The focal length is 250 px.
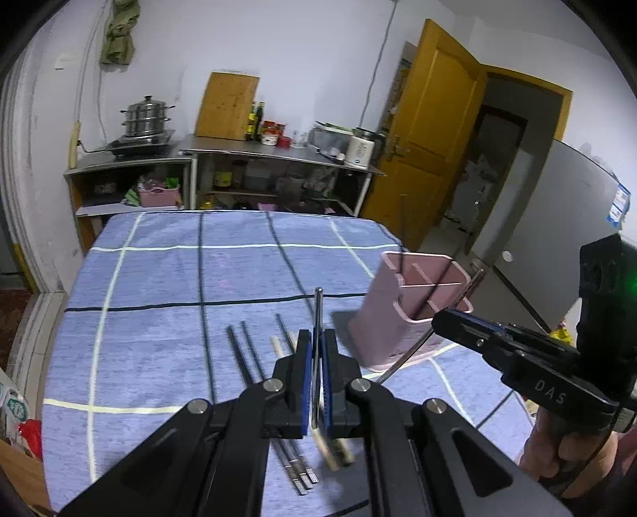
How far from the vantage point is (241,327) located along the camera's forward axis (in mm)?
326

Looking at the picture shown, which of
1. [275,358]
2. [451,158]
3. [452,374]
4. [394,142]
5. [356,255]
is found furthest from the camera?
[451,158]

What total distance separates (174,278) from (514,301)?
133.1 centimetres

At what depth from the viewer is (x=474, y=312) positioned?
1.128 meters

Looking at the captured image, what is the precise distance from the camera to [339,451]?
0.220m

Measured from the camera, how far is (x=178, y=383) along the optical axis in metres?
0.235

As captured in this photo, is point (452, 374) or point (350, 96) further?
point (350, 96)

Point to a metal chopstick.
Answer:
(318, 318)

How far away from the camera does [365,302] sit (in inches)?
13.40

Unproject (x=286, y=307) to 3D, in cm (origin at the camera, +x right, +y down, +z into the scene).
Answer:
(-4.5, 5.3, 37.6)

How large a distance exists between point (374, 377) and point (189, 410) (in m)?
0.297

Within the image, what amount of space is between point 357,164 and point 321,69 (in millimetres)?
756

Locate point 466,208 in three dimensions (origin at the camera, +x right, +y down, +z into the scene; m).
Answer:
(2.453, -1.056, 3.324)

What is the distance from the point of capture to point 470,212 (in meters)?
3.381

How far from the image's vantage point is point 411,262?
33.7 cm

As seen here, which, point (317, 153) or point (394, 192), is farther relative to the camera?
point (394, 192)

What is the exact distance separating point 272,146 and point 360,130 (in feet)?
1.734

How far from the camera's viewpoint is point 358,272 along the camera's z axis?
1.661ft

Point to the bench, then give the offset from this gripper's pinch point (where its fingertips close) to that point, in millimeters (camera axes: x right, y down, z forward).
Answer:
(159,278), offset (-257, -26, 216)
